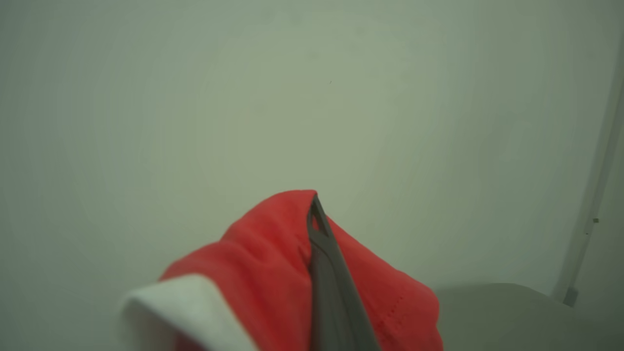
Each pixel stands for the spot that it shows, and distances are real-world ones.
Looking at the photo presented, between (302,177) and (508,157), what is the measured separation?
67.3 centimetres

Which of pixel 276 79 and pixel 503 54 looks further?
pixel 503 54

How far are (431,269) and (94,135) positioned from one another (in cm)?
91.5

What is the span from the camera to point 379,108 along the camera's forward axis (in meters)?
0.562

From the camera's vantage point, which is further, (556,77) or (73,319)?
(556,77)

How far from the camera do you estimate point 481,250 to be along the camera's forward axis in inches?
31.45

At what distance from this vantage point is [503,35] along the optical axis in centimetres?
60.4

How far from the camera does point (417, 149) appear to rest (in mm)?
623

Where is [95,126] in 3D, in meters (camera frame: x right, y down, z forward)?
(-0.390, -0.088, 0.414)

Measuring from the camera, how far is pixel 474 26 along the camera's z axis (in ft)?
1.874

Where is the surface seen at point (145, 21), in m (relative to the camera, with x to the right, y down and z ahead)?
(-0.284, -0.265, 0.392)

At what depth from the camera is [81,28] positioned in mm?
368

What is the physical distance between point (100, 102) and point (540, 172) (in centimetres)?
124.0

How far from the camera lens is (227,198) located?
516 mm

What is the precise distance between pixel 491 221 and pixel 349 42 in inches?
28.93

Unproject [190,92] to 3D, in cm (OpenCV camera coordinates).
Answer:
(-22.8, -15.7, 44.3)

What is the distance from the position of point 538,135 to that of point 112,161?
1.166 meters

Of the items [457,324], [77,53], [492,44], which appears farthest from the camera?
[492,44]

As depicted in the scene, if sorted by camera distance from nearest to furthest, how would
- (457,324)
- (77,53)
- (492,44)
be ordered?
(77,53) < (457,324) < (492,44)

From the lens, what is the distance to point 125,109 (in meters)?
0.422

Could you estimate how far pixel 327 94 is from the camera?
517 millimetres

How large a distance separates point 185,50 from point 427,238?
2.528 feet
